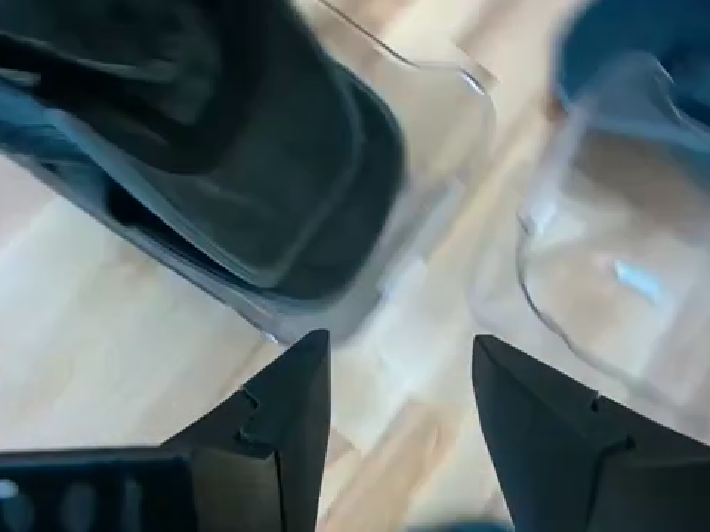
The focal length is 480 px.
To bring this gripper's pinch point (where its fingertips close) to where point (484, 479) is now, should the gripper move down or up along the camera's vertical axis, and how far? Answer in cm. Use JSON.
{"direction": "down", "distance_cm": 14.0}

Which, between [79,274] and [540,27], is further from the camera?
[540,27]

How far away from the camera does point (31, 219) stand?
330 mm

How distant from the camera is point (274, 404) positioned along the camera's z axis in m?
0.070

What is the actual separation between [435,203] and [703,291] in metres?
0.267

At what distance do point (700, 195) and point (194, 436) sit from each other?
53.8cm

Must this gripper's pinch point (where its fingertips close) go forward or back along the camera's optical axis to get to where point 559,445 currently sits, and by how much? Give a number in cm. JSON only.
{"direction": "back", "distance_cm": 4.0}

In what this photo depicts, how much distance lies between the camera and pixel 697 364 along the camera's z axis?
411 millimetres

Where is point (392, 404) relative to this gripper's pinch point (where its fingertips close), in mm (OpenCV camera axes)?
(15, 82, 243)

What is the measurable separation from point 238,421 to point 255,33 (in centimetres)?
31.2

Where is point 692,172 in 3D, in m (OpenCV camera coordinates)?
(0.331, -0.092, 0.458)

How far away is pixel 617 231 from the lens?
426mm

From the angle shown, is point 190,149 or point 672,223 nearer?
point 190,149

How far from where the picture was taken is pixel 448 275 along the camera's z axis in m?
0.384

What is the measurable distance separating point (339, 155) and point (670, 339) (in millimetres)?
329

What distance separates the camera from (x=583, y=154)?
1.435 feet

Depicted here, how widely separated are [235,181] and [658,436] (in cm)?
28.9

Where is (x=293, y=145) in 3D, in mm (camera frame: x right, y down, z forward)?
(-42, -84, 334)

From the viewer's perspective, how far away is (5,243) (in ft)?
1.062

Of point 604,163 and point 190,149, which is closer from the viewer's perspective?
point 190,149

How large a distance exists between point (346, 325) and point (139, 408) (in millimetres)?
151

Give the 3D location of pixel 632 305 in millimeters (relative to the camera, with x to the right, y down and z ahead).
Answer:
(243, 34, 411)

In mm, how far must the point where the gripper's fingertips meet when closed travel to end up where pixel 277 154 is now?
249

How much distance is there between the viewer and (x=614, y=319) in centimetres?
40.4

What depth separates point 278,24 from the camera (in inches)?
12.77
